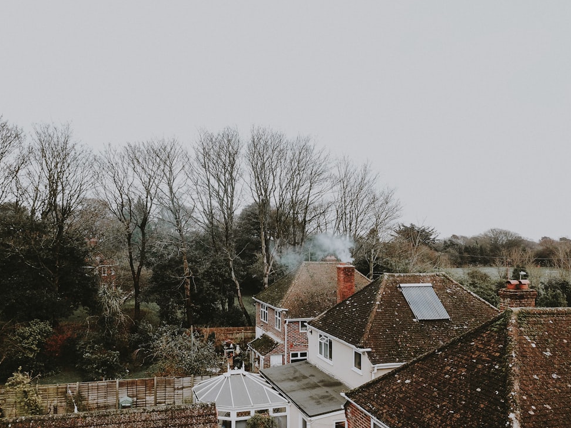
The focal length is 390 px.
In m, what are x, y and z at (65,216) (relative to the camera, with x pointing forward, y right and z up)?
(25.22, -14.13, -0.17)

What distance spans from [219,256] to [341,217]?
461 inches

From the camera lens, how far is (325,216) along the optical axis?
3664 centimetres

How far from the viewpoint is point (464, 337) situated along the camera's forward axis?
31.4ft

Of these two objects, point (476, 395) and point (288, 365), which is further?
point (288, 365)

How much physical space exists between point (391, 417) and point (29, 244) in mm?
23119

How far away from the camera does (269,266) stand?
30968mm

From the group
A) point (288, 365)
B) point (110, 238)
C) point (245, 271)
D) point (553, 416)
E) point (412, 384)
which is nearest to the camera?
point (553, 416)

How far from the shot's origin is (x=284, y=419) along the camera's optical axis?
15163 mm

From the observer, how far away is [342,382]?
16.2 meters

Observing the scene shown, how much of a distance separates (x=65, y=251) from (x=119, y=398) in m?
11.3

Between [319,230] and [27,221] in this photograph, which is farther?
[319,230]

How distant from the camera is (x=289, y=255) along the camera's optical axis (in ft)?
109

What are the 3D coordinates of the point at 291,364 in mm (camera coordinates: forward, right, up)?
(19541, 307, -7467)

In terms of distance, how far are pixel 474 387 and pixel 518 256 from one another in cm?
3605

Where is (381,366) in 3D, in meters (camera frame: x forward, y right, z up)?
(14.25, 3.48, -5.53)

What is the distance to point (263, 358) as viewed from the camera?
883 inches

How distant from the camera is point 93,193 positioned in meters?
27.7

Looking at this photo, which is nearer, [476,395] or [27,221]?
[476,395]

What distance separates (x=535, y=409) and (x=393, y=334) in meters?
8.55

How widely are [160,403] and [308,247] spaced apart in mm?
19832

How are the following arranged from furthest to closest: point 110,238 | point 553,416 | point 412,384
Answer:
point 110,238, point 412,384, point 553,416

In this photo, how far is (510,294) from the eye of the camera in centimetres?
1078
